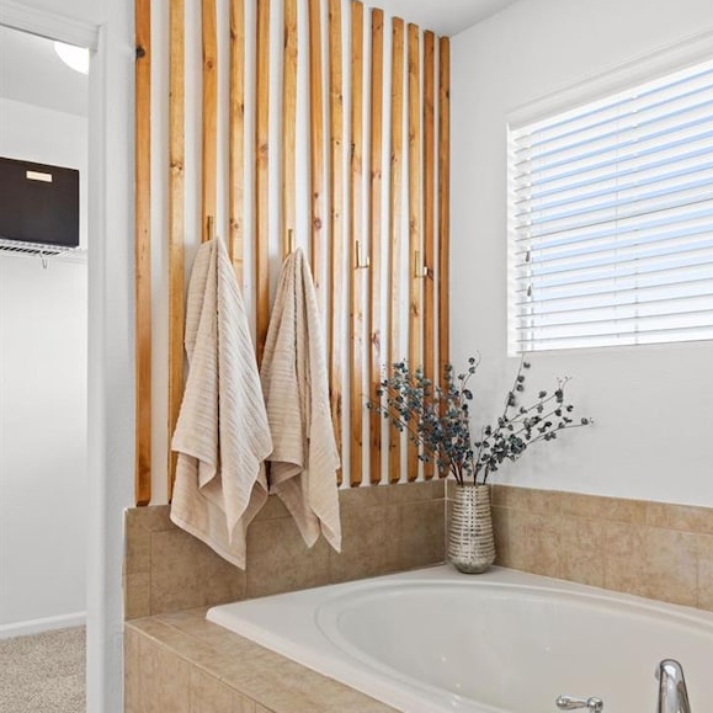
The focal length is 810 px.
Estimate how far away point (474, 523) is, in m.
2.656
